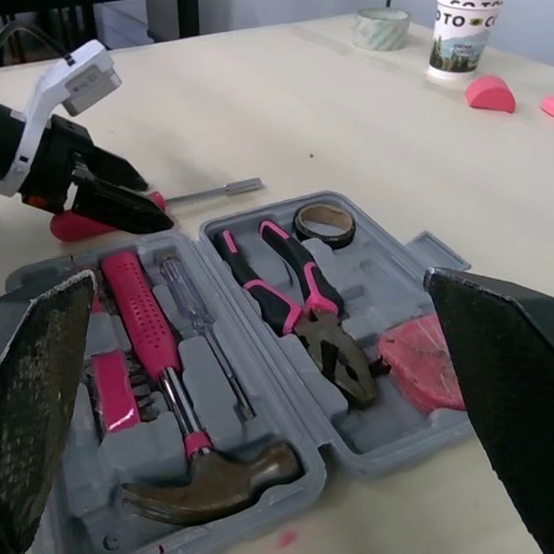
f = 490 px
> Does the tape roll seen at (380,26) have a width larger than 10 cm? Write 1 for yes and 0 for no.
0
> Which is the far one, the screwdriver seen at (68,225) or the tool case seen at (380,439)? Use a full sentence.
Of the screwdriver seen at (68,225) and the tool case seen at (380,439), the more distant from the viewpoint is the screwdriver.
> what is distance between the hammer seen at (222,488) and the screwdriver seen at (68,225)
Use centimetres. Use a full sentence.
The hammer seen at (222,488) and the screwdriver seen at (68,225) sit about 21 cm from each other.
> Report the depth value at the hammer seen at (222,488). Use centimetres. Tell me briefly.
The depth of the hammer seen at (222,488) is 20 cm.
